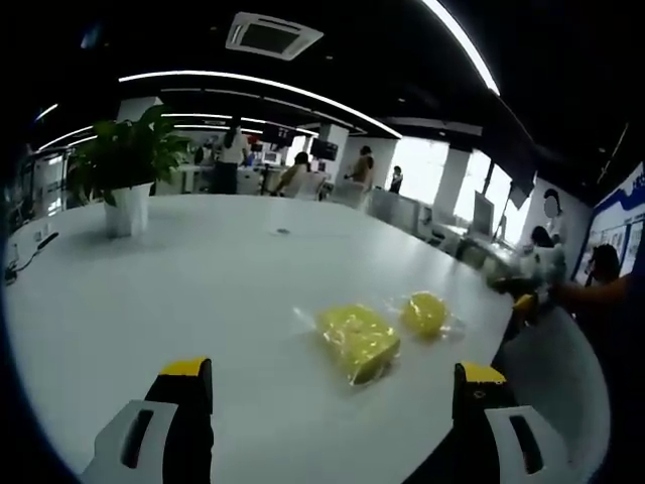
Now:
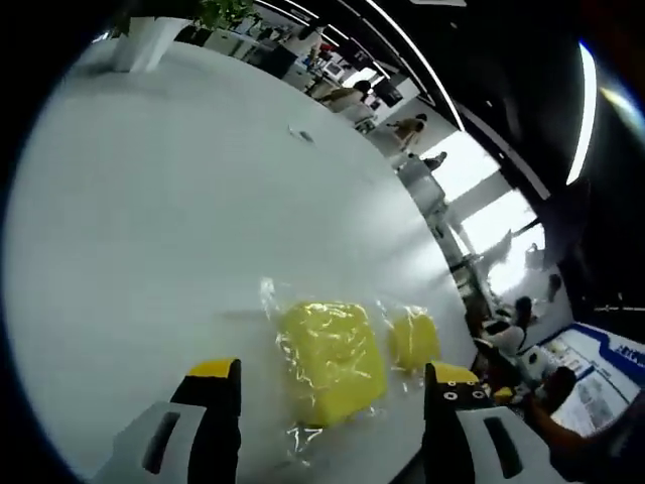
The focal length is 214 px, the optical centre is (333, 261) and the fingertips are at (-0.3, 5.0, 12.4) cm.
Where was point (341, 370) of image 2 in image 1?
[360, 335]
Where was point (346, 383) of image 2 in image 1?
[367, 341]
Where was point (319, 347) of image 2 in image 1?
[342, 328]
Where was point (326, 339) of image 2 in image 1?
[345, 323]
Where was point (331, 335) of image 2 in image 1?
[346, 321]
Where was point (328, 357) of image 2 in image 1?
[349, 331]
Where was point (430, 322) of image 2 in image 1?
[434, 297]
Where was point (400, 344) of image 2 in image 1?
[411, 320]
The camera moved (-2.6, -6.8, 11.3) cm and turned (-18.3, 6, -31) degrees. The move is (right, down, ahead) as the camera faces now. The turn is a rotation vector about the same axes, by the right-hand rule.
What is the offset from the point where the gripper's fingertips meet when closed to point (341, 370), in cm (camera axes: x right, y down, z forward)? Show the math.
Same point in image 1: (360, 335)
Lens distortion: small
Without the rotation = (360, 335) rotated by (18.3, -6, 31) degrees = (315, 264)
Shift in y = 264 - 370 = -106 px
Pixels from centre = 264 - 261 = 3 px
Depth = (focal length · move down - pixels from centre · move ahead) / shift = (214 · (-6.8) - 3 · 11.3) / (-106) = (-1455.2 - 33.9) / (-106) = -1489.1 / (-106) = 14.0 cm
Right of the camera ≈ 0.6 cm
Down from the camera ≈ 7.8 cm
Offset = (right, down, depth) - fingertips = (0.6, 7.8, 14.0) - (-0.3, 5.0, 12.4) = (0.9, 2.8, 1.6) cm
Between the fingers? no
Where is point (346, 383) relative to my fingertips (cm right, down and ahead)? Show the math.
Same point in image 1: (367, 341)
Lens distortion: significant, but it mostly cancels in the depth
Without the rotation = (367, 341) rotated by (18.3, -6, 31) degrees = (318, 272)
Shift in y = 272 - 383 = -111 px
Pixels from centre = 272 - 261 = 11 px
Depth = (focal length · move down - pixels from centre · move ahead) / shift = (214 · (-6.8) - 11 · 11.3) / (-111) = (-1455.2 - 124.3) / (-111) = -1579.5 / (-111) = 14.2 cm
Right of the camera ≈ 1.0 cm
Down from the camera ≈ 9.2 cm
Offset = (right, down, depth) - fingertips = (1.0, 9.2, 14.2) - (-0.3, 5.0, 12.4) = (1.3, 4.2, 1.8) cm
Between the fingers? no
